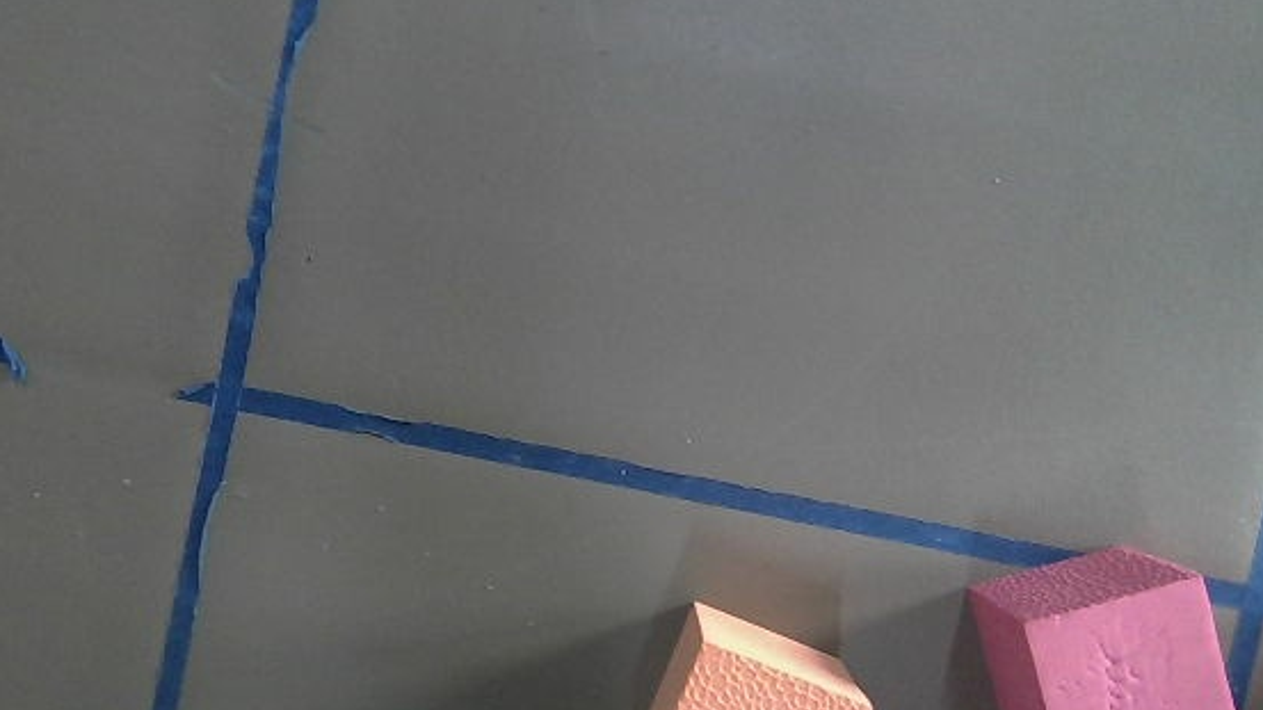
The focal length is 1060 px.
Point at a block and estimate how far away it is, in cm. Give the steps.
Location: (1101, 651)
Opposite edges: (998, 698), (1216, 639)
Apparent span = sqrt((1216 - 998)^2 + (698 - 639)^2) = 226 px
Physical span: about 7.6 cm
Depth = focal length * physical span / apparent span = 1060 * 7.6 / 226 = 35.6 cm
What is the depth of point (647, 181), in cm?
39.8
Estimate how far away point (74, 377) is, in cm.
40.4
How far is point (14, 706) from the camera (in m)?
0.41
